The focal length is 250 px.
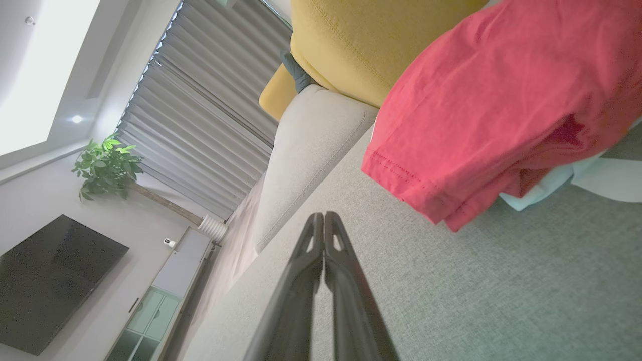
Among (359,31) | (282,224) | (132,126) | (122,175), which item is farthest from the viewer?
(132,126)

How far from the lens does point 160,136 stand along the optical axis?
11.999 feet

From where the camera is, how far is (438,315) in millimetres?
159

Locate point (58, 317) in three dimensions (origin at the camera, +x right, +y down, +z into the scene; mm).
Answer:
(-2072, 918, 1828)

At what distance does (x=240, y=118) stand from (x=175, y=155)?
1.186 metres

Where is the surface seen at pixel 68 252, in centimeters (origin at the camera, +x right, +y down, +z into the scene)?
(-237.9, 48.7, 222.2)

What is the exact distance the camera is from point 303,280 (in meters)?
0.072

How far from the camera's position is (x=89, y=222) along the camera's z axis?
103.70 inches

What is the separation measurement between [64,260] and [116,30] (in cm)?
258.5

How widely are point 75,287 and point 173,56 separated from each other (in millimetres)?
2934

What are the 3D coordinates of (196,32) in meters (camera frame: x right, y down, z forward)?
(-1.632, -2.194, 3.147)

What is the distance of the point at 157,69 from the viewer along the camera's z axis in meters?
3.281

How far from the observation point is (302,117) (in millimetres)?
1303

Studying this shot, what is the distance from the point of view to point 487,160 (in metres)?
0.128

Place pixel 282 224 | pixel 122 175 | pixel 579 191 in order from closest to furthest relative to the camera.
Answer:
pixel 579 191, pixel 282 224, pixel 122 175

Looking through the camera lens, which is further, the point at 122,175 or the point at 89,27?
the point at 122,175

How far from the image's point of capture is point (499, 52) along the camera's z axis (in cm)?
15.7

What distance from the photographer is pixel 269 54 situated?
10.961 feet

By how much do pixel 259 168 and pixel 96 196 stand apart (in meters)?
2.099

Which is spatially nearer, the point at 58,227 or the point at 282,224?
the point at 282,224

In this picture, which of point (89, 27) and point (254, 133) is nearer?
point (89, 27)

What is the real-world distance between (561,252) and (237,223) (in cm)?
338.7

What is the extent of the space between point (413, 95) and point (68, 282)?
3.046 m
